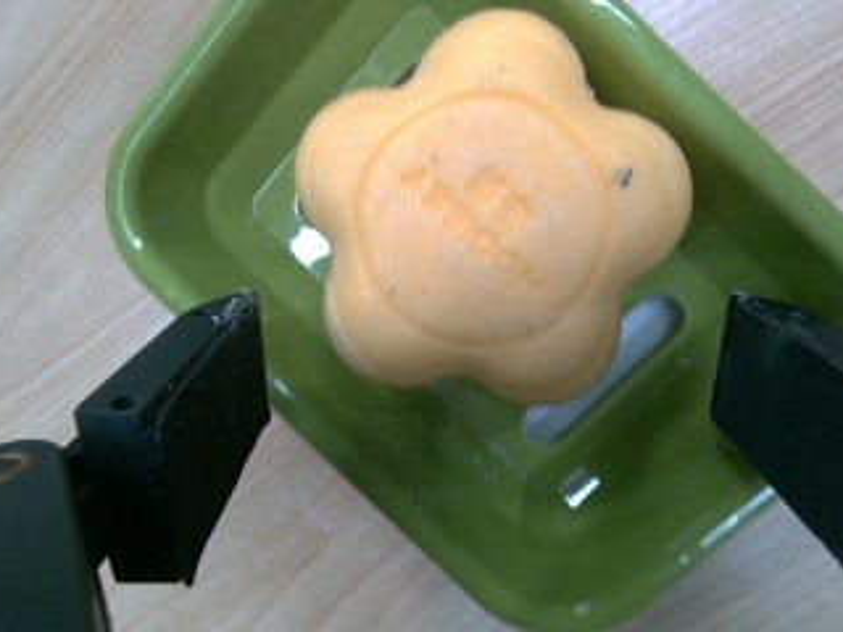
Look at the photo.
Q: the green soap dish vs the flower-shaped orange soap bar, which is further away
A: The green soap dish, by depth.
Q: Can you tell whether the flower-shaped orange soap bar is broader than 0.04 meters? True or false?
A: True
